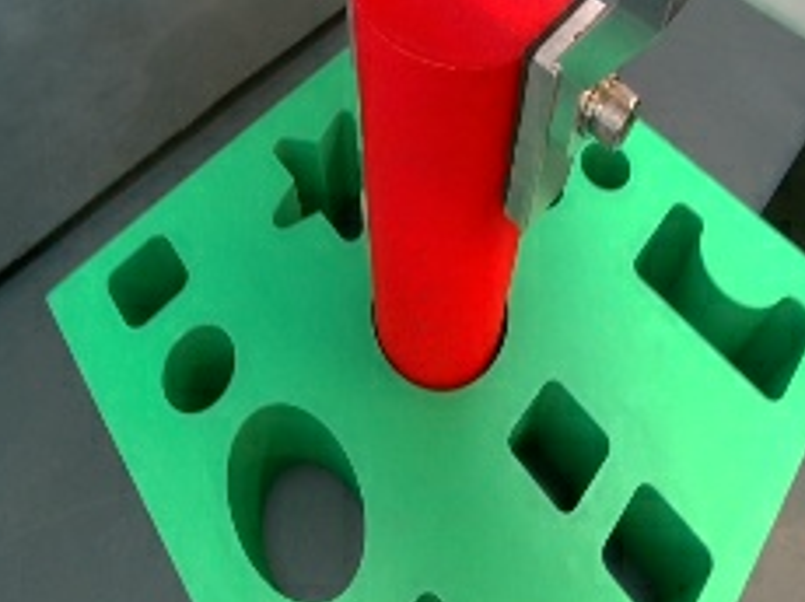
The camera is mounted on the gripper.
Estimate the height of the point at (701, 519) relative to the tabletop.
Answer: Its height is 2.0in.
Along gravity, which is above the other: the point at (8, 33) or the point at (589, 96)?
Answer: It's the point at (589, 96).
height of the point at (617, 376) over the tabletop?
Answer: It's 1.9in up.
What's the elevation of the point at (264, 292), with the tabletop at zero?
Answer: It's 1.9in up.
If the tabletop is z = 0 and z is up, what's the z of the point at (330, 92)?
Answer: It's 1.9in up.
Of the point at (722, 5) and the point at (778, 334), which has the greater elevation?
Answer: The point at (778, 334) is higher.
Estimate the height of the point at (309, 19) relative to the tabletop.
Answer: It's 0.6in up.
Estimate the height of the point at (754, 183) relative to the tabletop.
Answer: It's 0.0in up.
